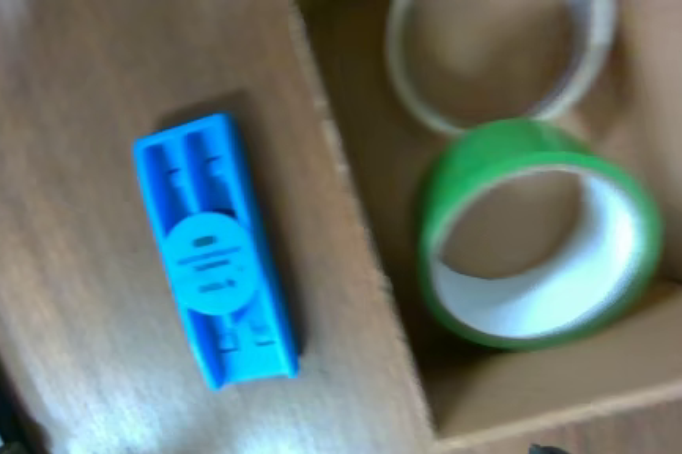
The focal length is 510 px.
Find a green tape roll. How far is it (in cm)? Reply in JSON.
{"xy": [545, 306], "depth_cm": 23.8}
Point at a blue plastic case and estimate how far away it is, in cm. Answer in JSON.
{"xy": [188, 158], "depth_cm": 26.8}
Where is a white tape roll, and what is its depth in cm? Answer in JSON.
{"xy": [594, 37], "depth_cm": 21.7}
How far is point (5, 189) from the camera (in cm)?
30.9
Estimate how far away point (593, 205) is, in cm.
23.3
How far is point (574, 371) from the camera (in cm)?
20.3
